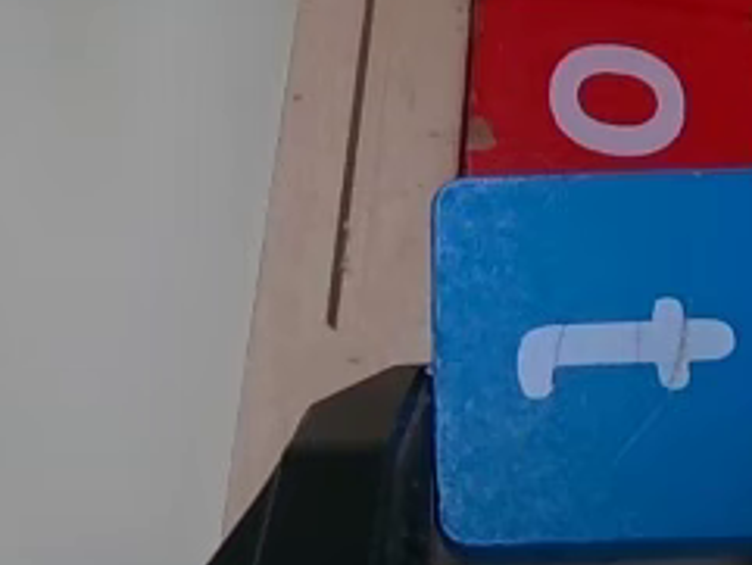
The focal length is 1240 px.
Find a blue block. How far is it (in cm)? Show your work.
Pixel: (625, 316)
Edge pixels: (625, 177), (638, 554)
Apparent size = sqrt((638 - 625)^2 + (554 - 177)^2) = 377 px
Real size: about 3.0 cm
Distance = focal length * real size / apparent size = 1240 * 3.0 / 377 = 9.9 cm
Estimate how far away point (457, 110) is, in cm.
13.4
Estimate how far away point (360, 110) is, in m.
0.133
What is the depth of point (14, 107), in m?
0.134
